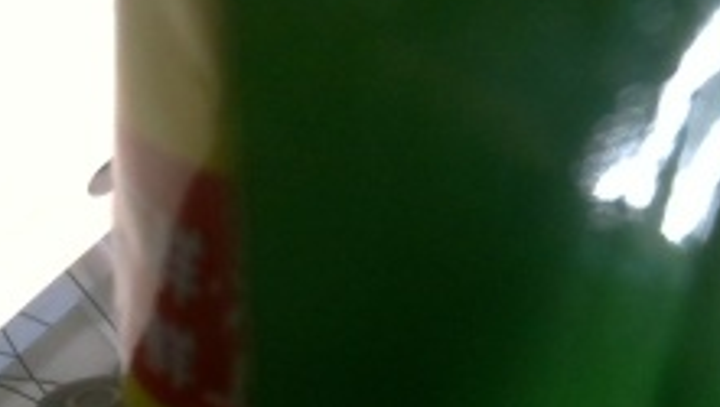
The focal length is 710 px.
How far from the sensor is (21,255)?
1.645 feet

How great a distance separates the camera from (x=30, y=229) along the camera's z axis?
48.2cm

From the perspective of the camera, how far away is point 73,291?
5.433ft

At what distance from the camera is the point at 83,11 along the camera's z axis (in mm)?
334

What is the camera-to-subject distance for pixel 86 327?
5.413 feet

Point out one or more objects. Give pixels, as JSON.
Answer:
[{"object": "bag", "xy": [460, 236]}]

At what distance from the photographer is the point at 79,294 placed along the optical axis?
1.659 m

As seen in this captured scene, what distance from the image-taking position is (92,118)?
0.424m

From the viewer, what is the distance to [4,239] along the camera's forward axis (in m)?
0.461
